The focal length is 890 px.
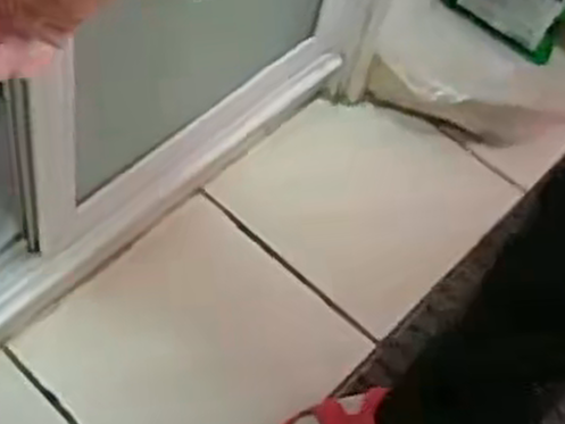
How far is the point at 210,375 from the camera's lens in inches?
38.74

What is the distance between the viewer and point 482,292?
1.050 metres

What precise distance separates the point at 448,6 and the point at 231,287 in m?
0.465

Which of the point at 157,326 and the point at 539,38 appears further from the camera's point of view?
the point at 539,38

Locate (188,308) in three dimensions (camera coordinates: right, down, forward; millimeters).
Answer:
(-108, 109, 1000)

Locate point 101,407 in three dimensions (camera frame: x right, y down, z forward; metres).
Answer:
(-0.194, 0.209, 0.935)

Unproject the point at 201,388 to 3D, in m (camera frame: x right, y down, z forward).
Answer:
(-0.091, 0.194, 0.978)

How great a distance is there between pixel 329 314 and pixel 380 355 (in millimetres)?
72

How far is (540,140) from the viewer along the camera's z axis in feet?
3.967

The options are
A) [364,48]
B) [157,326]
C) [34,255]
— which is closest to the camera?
[34,255]

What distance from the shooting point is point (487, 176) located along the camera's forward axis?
119.9 cm

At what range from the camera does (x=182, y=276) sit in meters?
1.015

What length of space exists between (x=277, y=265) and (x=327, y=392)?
0.521 ft

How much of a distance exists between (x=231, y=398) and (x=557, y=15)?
0.613 metres

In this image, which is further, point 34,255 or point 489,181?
point 489,181

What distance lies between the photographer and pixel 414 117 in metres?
1.210

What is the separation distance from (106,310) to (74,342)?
0.050m

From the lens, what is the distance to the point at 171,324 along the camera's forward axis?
989mm

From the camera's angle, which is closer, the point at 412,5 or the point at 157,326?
the point at 157,326

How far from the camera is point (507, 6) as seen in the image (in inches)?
45.04

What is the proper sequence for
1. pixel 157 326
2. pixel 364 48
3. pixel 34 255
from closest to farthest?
pixel 34 255, pixel 157 326, pixel 364 48

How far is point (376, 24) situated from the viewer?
113.7cm

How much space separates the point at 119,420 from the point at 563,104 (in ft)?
2.171
